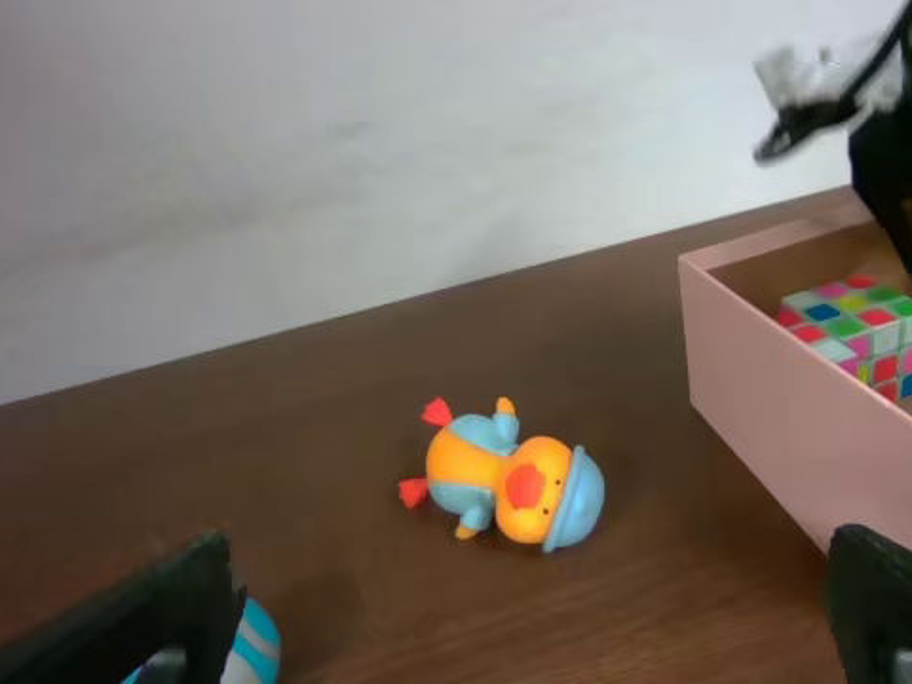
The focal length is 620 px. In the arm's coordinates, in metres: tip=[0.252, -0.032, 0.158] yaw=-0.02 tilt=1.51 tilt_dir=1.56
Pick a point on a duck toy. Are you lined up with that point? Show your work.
Duck toy: at (525, 485)
Going straight down, the gripper lands: below the picture
Error right in the picture: about -0.030 m
Error up in the picture: about 0.154 m
Picture right, in the arm's axes = (cos(yaw), sin(yaw)) = (cos(-0.02), sin(-0.02)) = (1.000, -0.020)
Picture up, in the arm's axes = (-sin(yaw), cos(yaw)) = (0.020, 1.000)
Move = error right * picture right + error up * picture up = -0.030 * (1.000, -0.020) + 0.154 * (0.020, 1.000) = (-0.027, 0.155) m
Goal = tip + move = (0.252, -0.032) + (-0.027, 0.155) = (0.225, 0.123) m
Length of the move = sqrt((-0.027)^2 + 0.155^2) = 0.157 m
Lined up (within 0.02 m)? 0.157 >= 0.02, so no
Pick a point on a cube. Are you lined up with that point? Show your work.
Cube: at (863, 323)
Going straight down, the gripper lands: below the picture
Error right in the picture: about 0.155 m
Error up in the picture: about 0.223 m
Picture right, in the arm's axes = (cos(yaw), sin(yaw)) = (cos(-0.02), sin(-0.02)) = (1.000, -0.020)
Picture up, in the arm's axes = (-sin(yaw), cos(yaw)) = (0.020, 1.000)
Move = error right * picture right + error up * picture up = 0.155 * (1.000, -0.020) + 0.223 * (0.020, 1.000) = (0.159, 0.220) m
Goal = tip + move = (0.252, -0.032) + (0.159, 0.220) = (0.411, 0.188) m
Length of the move = sqrt(0.159^2 + 0.220^2) = 0.271 m
Lined up (within 0.02 m)? 0.271 >= 0.02, so no
